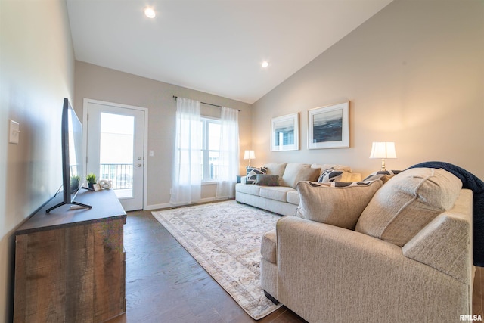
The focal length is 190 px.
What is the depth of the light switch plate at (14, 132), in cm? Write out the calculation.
Endpoints: (15, 121), (14, 143)
True size ≈ 11.3 cm
Size in the image = √((15 − 14)² + (143 − 121)²) = 22 px
Distance from the camera = focal length × true size / size in the image = 190 × 11.3 / 22 = 97.6 cm
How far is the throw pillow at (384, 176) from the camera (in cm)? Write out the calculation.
Endpoints: (362, 180), (402, 171)
True size ≈ 29.6 cm
Size in the image = √((402 − 362)² + (180 − 171)²) = 41 px
Distance from the camera = focal length × true size / size in the image = 190 × 29.6 / 41 = 137.2 cm
